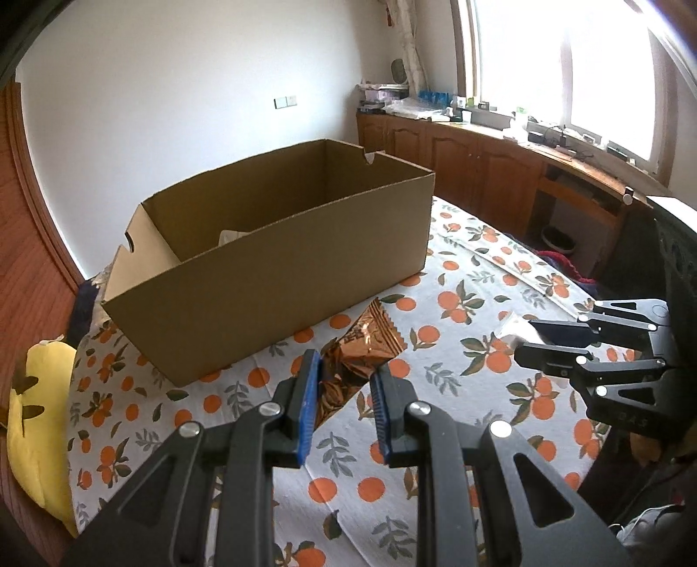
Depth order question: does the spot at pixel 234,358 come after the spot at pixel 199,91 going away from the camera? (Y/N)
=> N.
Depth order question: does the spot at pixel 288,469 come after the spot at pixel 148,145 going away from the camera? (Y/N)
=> N.
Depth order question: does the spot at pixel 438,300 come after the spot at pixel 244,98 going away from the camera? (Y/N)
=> N.
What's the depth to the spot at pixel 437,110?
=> 5ft.
